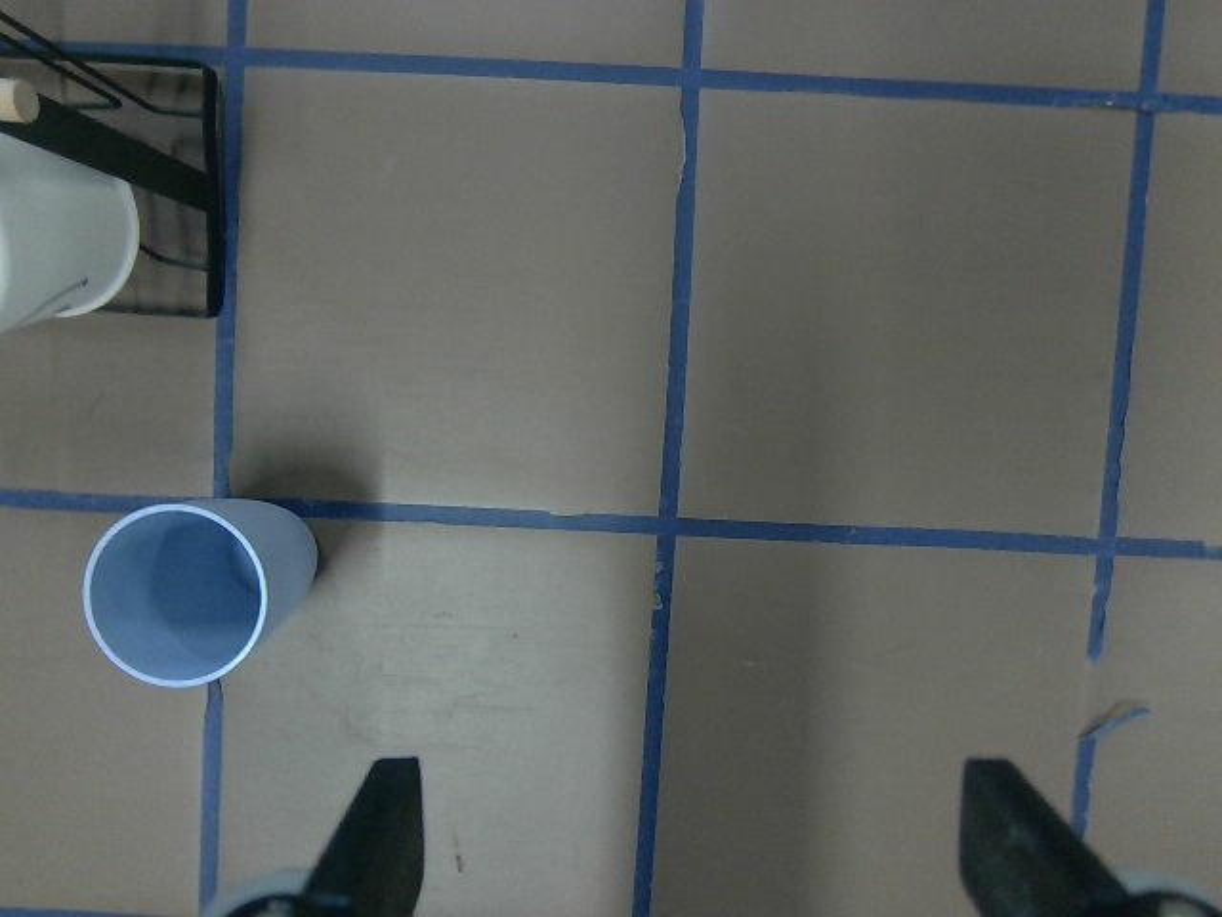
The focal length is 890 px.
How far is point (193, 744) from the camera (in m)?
0.489
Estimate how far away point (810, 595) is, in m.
0.486
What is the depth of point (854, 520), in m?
0.484
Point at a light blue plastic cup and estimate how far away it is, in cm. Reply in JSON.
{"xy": [193, 581], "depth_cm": 45.4}
